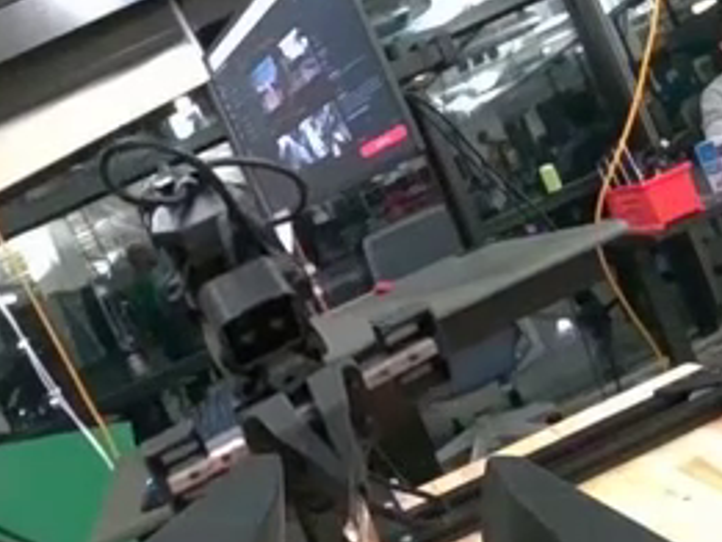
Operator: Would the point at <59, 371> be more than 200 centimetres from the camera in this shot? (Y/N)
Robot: Y.
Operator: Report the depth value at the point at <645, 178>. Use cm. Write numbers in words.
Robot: Two hundred fifty-three centimetres.
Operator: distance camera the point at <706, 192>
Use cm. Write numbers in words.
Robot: Two hundred forty-six centimetres.
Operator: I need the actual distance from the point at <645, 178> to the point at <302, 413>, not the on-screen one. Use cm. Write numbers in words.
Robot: Two hundred twenty-two centimetres.
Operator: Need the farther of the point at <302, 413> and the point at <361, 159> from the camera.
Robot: The point at <361, 159>.
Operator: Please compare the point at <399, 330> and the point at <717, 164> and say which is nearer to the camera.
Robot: The point at <399, 330>.
